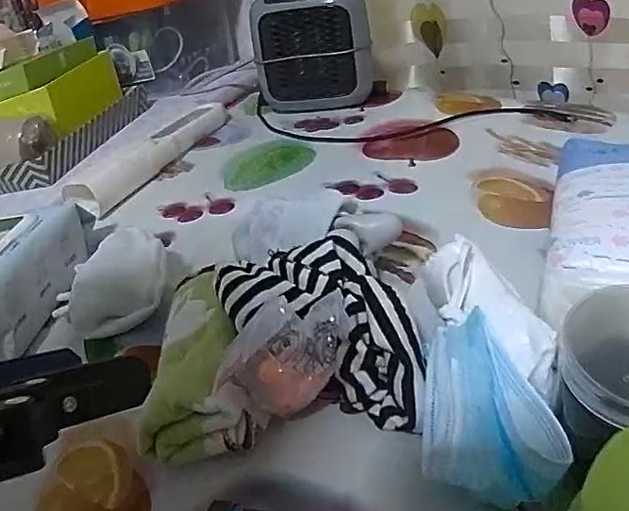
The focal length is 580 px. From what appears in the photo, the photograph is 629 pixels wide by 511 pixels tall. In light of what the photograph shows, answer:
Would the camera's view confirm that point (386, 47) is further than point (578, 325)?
Yes

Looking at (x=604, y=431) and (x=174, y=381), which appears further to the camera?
(x=174, y=381)

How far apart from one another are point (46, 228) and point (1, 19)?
2.510ft

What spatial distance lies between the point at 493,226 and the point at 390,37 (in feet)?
1.383

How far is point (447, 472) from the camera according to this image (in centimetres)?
17.8

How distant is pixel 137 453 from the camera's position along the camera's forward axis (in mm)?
256

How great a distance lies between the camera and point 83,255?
0.408m

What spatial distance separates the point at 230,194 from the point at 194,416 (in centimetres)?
26.3

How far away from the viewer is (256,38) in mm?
569

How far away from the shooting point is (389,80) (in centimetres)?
72.3

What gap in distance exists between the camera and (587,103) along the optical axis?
0.613m

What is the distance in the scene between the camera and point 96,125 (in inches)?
26.84

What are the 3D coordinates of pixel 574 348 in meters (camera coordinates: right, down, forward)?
(0.088, 0.029, 0.182)

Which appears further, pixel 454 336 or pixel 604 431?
pixel 454 336

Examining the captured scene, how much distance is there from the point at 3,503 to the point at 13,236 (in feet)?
0.589

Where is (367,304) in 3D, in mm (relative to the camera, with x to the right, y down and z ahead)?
(23, 21, 255)

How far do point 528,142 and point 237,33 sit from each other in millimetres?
579

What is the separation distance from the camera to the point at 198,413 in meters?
0.230

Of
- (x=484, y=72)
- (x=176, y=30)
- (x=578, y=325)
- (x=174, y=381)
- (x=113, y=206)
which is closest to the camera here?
(x=578, y=325)

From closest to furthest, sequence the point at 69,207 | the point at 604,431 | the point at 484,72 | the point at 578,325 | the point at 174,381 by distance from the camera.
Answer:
the point at 604,431 → the point at 578,325 → the point at 174,381 → the point at 69,207 → the point at 484,72

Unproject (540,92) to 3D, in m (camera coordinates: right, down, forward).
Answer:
(0.258, -0.201, 0.631)

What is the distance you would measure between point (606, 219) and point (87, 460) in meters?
0.267

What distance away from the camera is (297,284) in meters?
0.276
